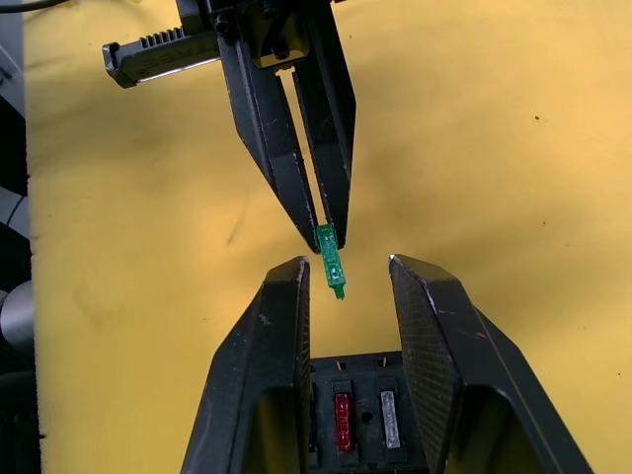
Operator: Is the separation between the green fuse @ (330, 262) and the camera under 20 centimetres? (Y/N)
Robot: Y
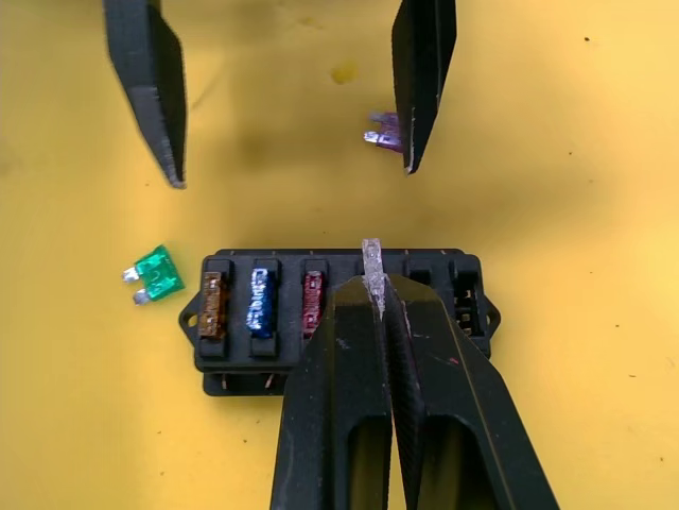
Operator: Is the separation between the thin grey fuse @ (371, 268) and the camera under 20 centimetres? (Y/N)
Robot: Y
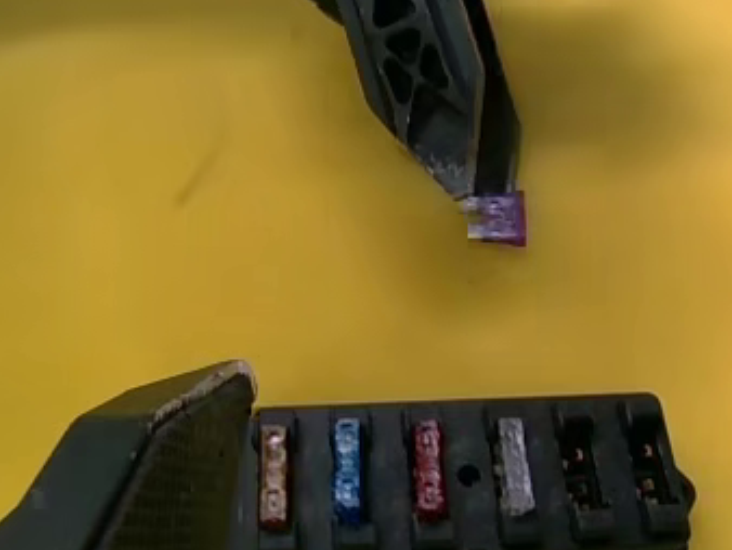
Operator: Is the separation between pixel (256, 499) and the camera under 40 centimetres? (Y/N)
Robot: Y
